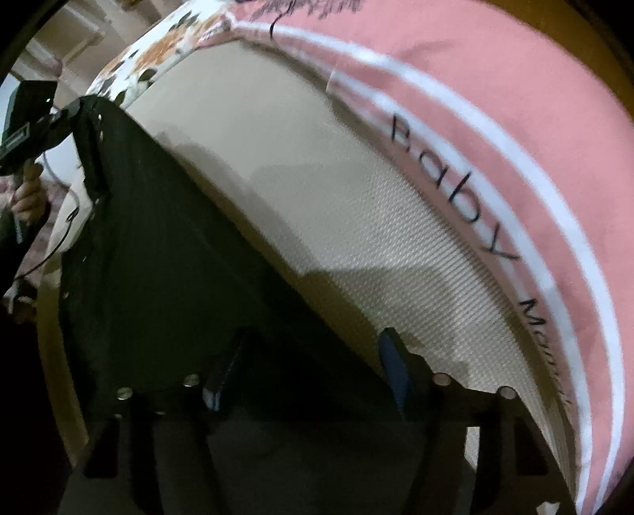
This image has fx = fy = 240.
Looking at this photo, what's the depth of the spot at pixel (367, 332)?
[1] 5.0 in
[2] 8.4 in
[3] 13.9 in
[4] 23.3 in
1
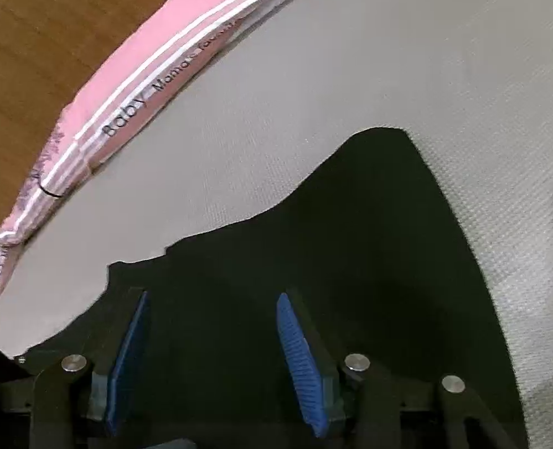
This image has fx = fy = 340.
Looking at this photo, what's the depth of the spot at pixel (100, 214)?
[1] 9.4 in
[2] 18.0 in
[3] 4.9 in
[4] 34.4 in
2
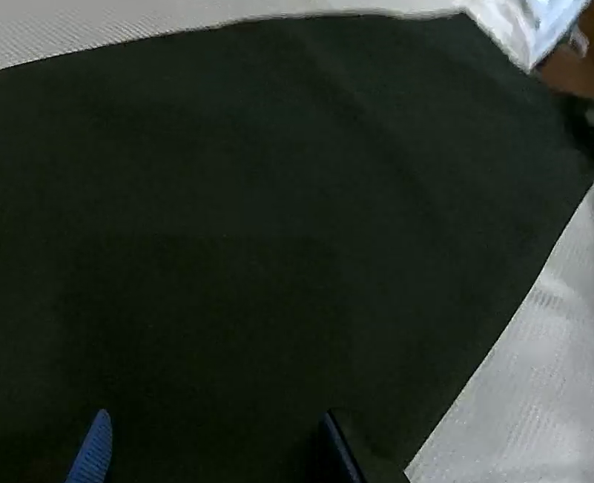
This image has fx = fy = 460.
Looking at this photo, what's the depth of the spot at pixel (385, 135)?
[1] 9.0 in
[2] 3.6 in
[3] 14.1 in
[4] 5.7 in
1
